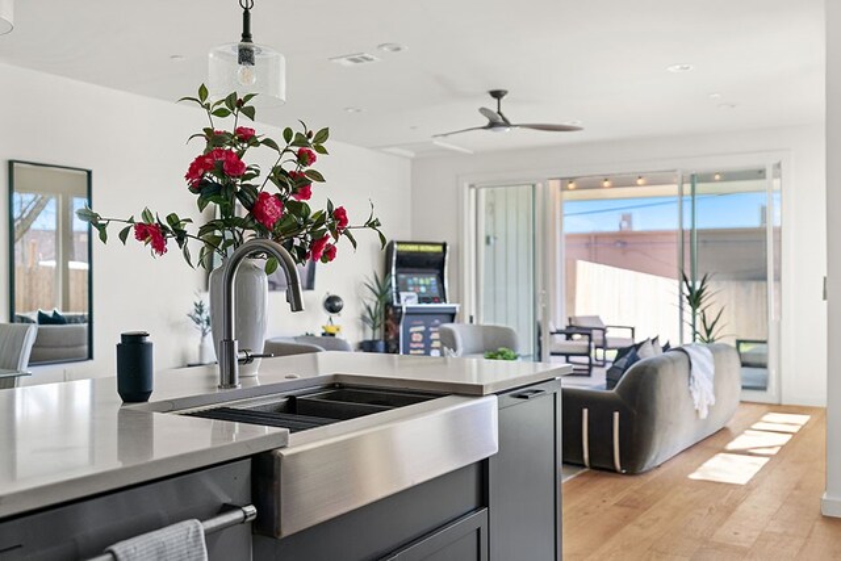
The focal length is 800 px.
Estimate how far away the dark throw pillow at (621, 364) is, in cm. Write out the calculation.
Opposite edges: (640, 345), (605, 382)
Actual size ≈ 32.7 cm
Size in pixels = √((640 - 605)² + (382 - 345)²) = 51 px
Distance = focal length × actual size / size in pixels = 800 × 32.7 / 51 = 512.9 cm
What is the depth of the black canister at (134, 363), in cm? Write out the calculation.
Opposite edges: (135, 331), (134, 403)
Actual size ≈ 16.5 cm
Size in pixels = √((135 - 134)² + (403 - 331)²) = 72 px
Distance = focal length × actual size / size in pixels = 800 × 16.5 / 72 = 183.3 cm
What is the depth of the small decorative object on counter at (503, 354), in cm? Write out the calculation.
Opposite edges: (485, 354), (518, 355)
Actual size ≈ 23.7 cm
Size in pixels = √((518 - 485)² + (355 - 354)²) = 33 px
Distance = focal length × actual size / size in pixels = 800 × 23.7 / 33 = 574.5 cm
